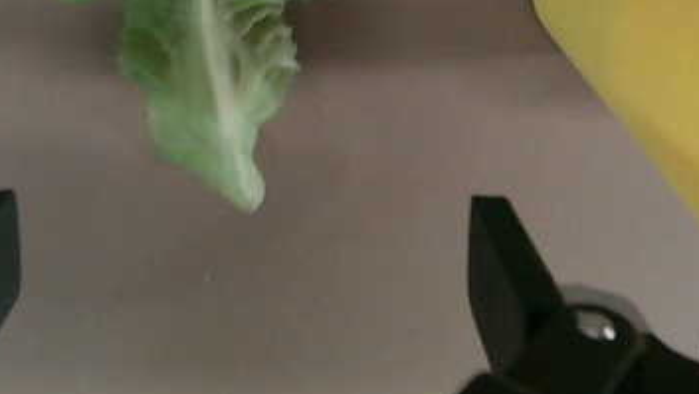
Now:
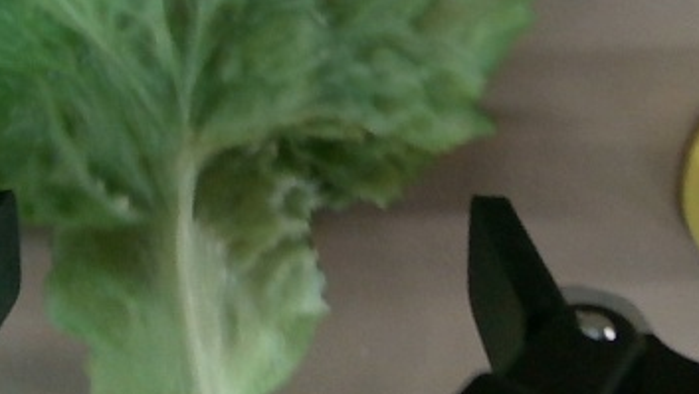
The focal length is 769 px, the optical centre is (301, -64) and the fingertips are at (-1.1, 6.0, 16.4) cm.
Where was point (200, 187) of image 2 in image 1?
out of view
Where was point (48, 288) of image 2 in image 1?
[119, 47]
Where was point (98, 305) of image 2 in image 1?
[151, 55]
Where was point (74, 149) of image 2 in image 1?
out of view
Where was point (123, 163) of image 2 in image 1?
out of view
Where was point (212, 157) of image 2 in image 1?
out of view
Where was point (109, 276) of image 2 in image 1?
[158, 33]
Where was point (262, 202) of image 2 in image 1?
out of view
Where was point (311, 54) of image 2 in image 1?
out of view
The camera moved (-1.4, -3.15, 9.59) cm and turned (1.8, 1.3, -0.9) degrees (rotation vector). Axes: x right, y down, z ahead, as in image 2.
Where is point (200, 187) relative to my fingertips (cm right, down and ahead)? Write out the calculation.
Same point in image 1: out of view, so can't triangulate
Depth by eye ≈ 15.5 cm
Right of the camera = (x - centre x) · depth / focal length = (200 - 301) · 15.5 / 769 = -2.0 cm
Down from the camera = (y - centre y) · depth / focal length = (187 - (-64)) · 15.5 / 769 = 5.1 cm
From the fingertips = (right, down, depth) - fingertips = (-2.0, 5.1, 15.5) - (-1.1, 6.0, 16.4) = (-0.9, -0.9, -0.9) cm
Would closing now pinch that exact spot? yes
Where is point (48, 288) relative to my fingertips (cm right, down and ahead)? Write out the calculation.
Same point in image 1: (119, 47)
Lens distortion: small
Corrected for the turn = (119, 47) rotated by (-1.8, -1.3, 0.9) degrees = (98, 69)
Shift in y = 69 - 288 = -219 px
Pixels from centre = 69 - (-64) = 133 px
Depth = (focal length · move down - pixels from centre · move ahead) / shift = (769 · (-3.15) - 133 · 9.59) / (-219) = (-2422.35 - 1275.47) / (-219) = -3697.82 / (-219) = 16.9 cm
Right of the camera = (x - centre x) · depth / focal length = (48 - 301) · 16.9 / 769 = -5.6 cm
Down from the camera = (y - centre y) · depth / focal length = (288 - (-64)) · 16.9 / 769 = 7.7 cm
From the fingertips = (right, down, depth) - fingertips = (-5.6, 7.7, 16.9) - (-1.1, 6.0, 16.4) = (-4.5, 1.7, 0.5) cm
Would closing now pinch that exact spot? no
